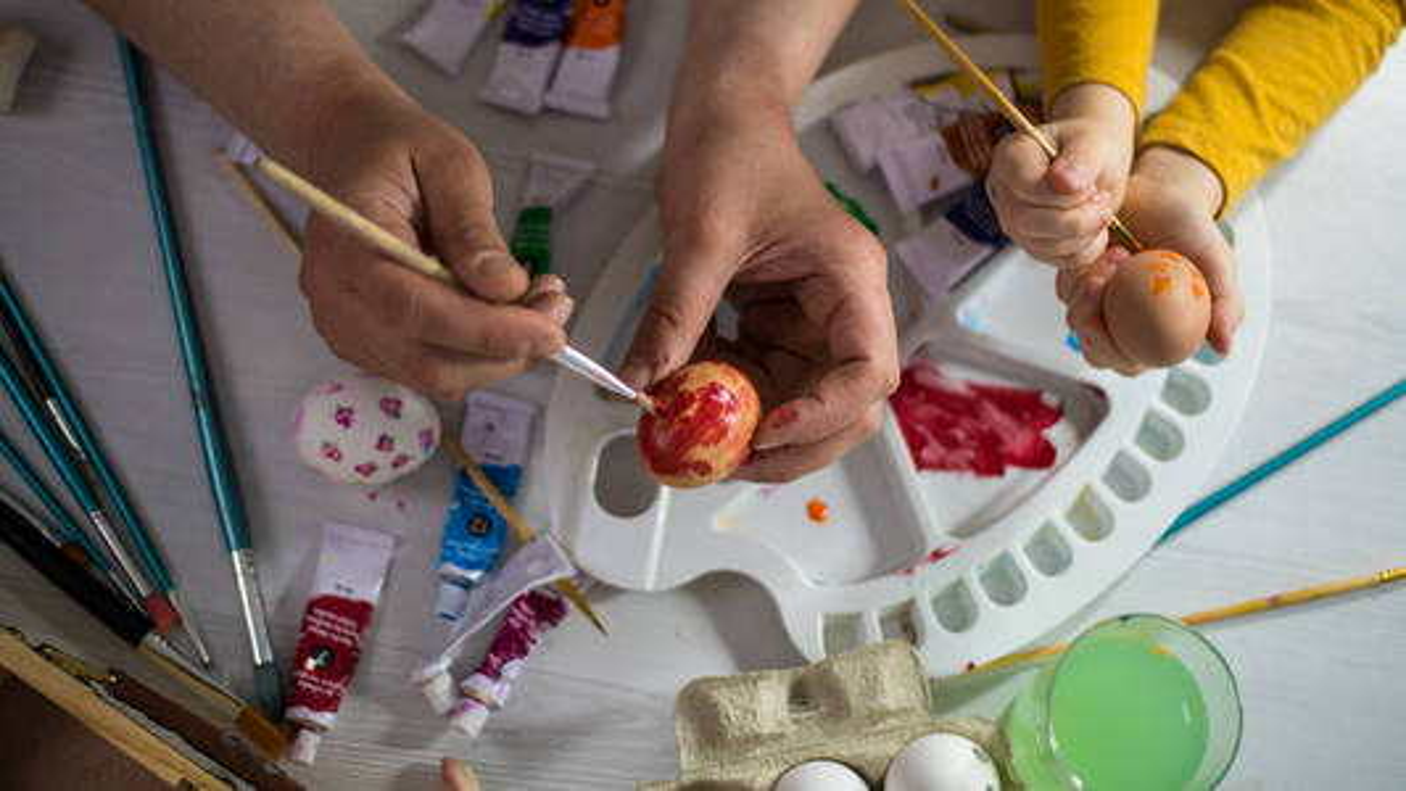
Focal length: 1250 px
Question: Width of the decorated egg with pattern at (365, 431) please. I need it in inches. Return JSON.
Answer: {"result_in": 1.8}

Question: What's the minimum gripper opening that fits around the pink paint tube at (333, 628) in inches? Return JSON.
Answer: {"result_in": 1.0}

Question: Before the grasp: does the white plastic palette fit within a 20 in grip aperture? Return JSON.
Answer: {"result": true}

Question: What is the real-world size of the pink paint tube at (333, 628) at its longest in inches? Return JSON.
Answer: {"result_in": 3.9}

Question: Ignore everything else; how wide is the paintbrush at (207, 402) in inches? Return JSON.
Answer: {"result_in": 0.4}

Question: From where this photo was taken, how far away is the white plastic palette in inches? Return JSON.
Answer: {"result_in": 21.3}

Question: What's the physical length of the paintbrush at (207, 402) in inches? Return JSON.
Answer: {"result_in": 11.5}

